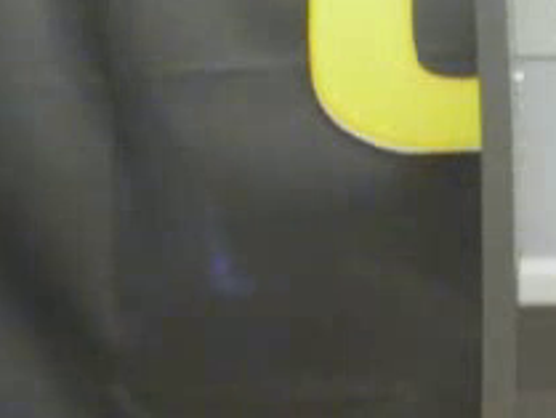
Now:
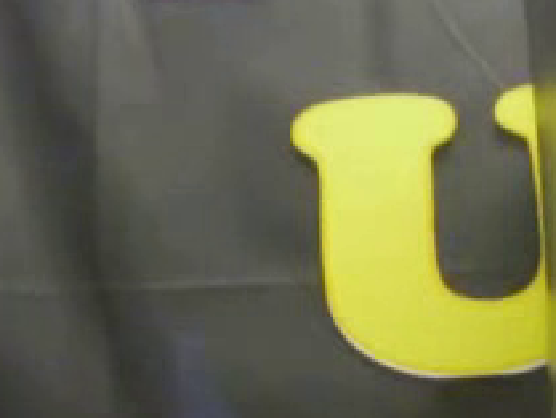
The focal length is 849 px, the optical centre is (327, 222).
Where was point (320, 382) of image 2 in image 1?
[301, 154]
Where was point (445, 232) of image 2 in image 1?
[422, 19]
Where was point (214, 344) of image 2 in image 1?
[206, 125]
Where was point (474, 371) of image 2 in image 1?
[441, 146]
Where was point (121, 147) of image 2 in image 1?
out of view
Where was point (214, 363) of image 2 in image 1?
[205, 142]
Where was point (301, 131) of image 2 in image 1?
out of view
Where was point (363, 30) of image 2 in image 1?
out of view
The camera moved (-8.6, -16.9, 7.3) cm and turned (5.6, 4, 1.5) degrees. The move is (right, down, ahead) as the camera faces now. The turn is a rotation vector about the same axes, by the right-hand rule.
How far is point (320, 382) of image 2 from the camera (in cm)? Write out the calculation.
Match in image 1: (301, 154)
Lens distortion: too large to triangulate
Estimated depth ≈ 83.8 cm
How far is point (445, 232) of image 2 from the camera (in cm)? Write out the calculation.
Match in image 1: (422, 19)
Lens distortion: too large to triangulate
Estimated depth ≈ 83.6 cm
